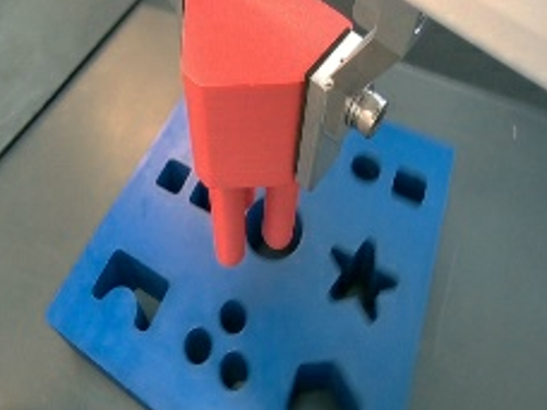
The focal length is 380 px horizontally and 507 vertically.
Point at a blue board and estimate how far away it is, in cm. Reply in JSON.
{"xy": [291, 370], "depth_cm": 22.5}
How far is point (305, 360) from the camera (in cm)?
22.7
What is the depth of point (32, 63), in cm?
42.7
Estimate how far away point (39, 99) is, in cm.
42.8
